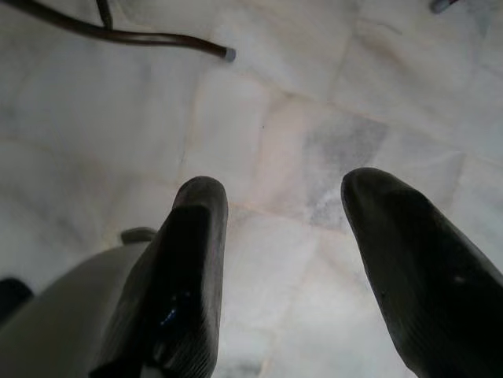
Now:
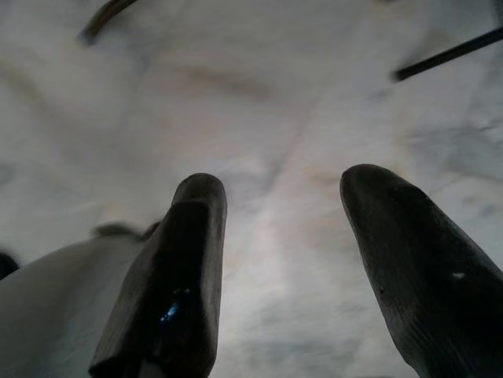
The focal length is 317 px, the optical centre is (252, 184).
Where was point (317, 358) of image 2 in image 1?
out of view
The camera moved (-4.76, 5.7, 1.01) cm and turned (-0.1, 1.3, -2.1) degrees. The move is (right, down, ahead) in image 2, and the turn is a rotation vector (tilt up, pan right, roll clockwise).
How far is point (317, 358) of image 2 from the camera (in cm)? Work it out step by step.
Same point in image 1: out of view, so can't triangulate
Estimated depth: about 63.6 cm
